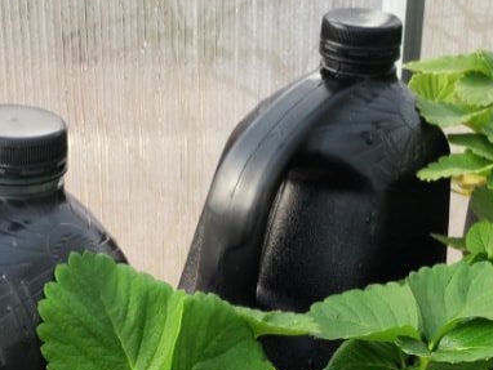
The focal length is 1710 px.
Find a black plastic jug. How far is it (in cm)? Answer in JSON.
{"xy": [325, 187], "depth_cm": 80.3}
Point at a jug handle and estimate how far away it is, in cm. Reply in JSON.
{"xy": [253, 190], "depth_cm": 76.3}
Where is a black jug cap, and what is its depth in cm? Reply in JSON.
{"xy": [10, 150], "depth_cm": 63.7}
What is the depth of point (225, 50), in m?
0.959
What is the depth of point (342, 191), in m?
0.803
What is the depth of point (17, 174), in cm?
64.4
